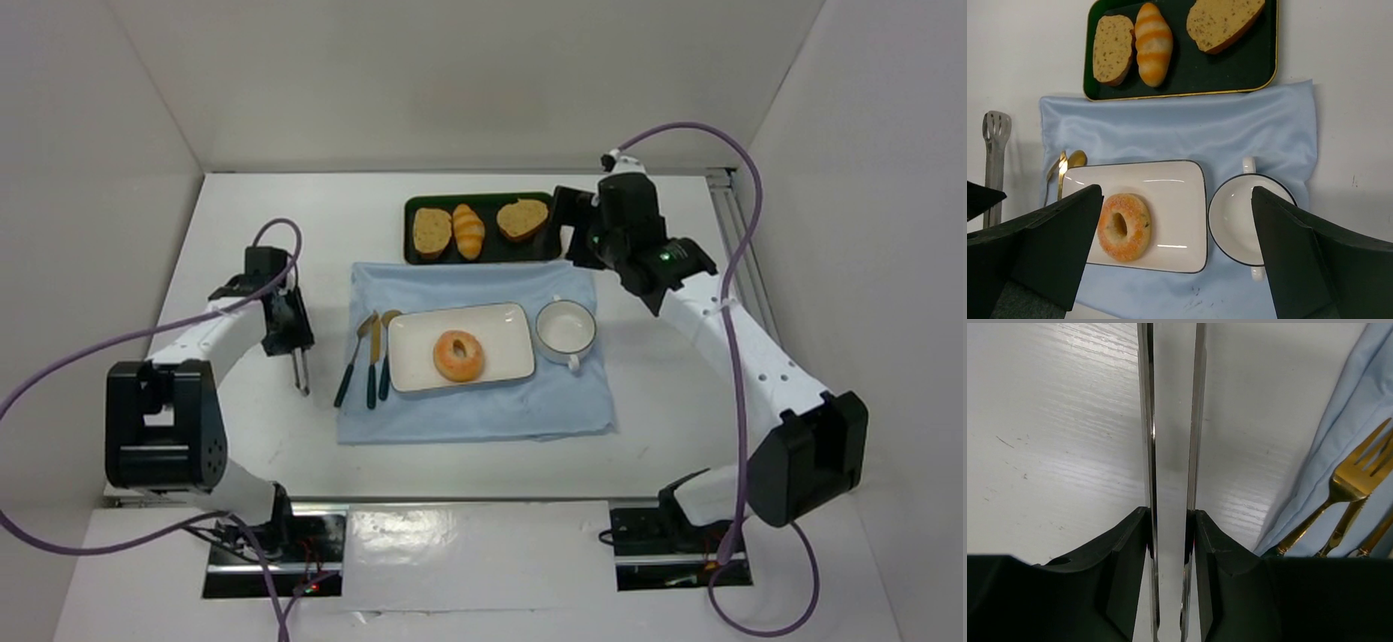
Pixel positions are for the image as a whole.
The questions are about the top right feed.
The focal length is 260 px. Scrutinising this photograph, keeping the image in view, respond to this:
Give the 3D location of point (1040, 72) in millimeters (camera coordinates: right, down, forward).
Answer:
(-287, -169, 511)

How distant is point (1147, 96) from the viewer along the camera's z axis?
400 mm

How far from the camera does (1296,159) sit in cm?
32.7

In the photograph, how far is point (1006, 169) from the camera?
53.1cm

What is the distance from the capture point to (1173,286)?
1.243 feet

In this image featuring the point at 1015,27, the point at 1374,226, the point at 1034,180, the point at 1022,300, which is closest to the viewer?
the point at 1022,300

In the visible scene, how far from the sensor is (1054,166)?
1.554ft

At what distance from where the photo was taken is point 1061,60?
49.3 centimetres

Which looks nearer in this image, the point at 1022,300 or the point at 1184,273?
the point at 1022,300

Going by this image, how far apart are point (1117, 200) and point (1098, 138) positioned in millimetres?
124

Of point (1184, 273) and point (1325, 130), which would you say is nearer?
point (1325, 130)

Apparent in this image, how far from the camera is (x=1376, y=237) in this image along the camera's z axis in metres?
0.299

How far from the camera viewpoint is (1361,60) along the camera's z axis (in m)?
0.315

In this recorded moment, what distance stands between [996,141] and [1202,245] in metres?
0.440

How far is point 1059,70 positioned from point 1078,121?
0.120 meters

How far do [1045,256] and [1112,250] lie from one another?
0.302 m

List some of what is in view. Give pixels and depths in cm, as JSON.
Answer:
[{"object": "dark tray", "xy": [1247, 67], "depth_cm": 36.2}]

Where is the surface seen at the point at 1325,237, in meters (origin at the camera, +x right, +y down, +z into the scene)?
(0.040, 0.023, 0.074)
